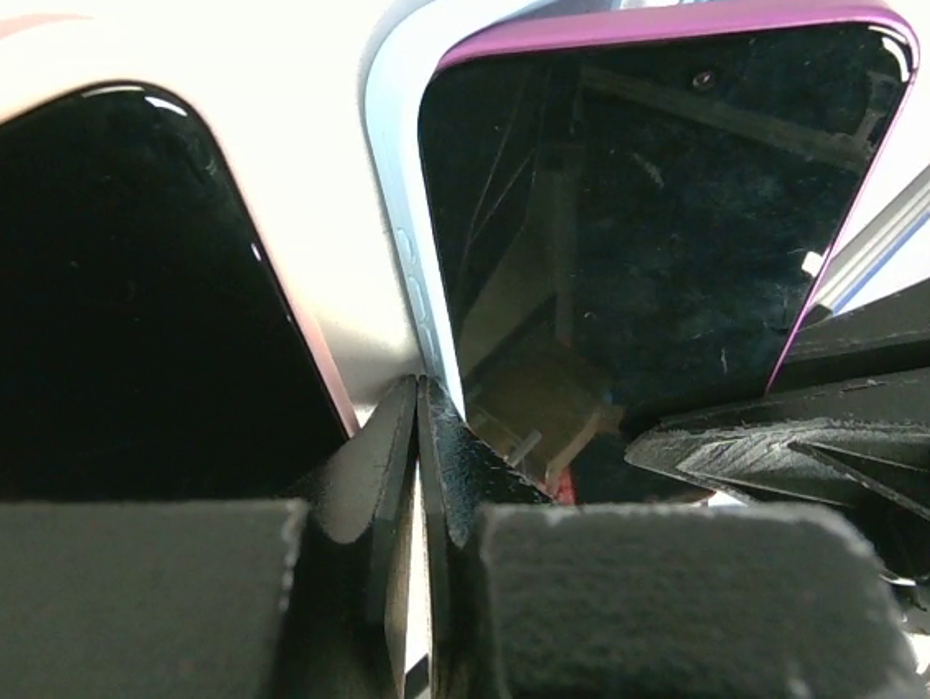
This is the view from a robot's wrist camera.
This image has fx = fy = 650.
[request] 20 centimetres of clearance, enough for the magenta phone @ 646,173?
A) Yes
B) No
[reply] A) Yes
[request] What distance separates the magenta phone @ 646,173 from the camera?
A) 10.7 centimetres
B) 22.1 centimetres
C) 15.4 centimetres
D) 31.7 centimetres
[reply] A) 10.7 centimetres
